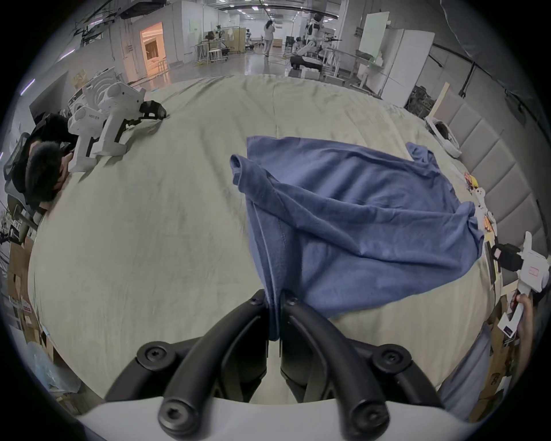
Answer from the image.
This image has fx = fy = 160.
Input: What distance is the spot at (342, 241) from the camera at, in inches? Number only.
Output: 7.1
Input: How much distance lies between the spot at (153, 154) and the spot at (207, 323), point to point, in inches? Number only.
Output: 12.6
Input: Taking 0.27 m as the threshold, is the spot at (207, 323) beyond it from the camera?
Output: No.
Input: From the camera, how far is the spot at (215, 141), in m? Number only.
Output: 0.269
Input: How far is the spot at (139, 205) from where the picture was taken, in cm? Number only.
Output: 19.6
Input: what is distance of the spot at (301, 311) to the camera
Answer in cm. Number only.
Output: 7.6
